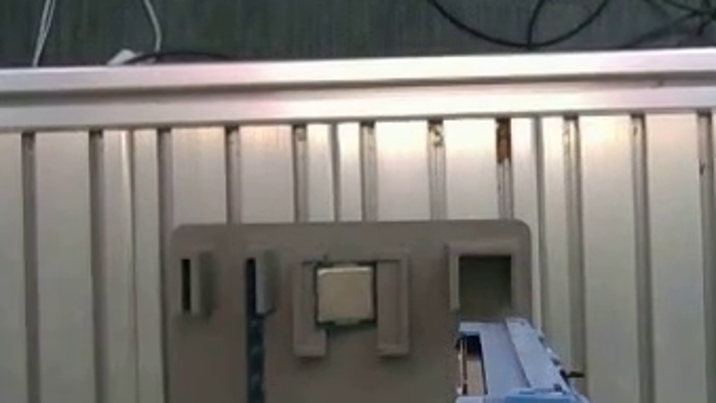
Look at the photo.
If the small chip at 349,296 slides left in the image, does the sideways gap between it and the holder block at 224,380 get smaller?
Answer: Yes
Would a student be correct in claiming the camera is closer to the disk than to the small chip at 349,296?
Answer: Yes
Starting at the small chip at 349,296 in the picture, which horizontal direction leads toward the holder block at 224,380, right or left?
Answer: Left
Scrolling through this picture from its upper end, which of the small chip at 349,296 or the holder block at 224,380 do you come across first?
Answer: The small chip
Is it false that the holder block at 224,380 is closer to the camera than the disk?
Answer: Yes
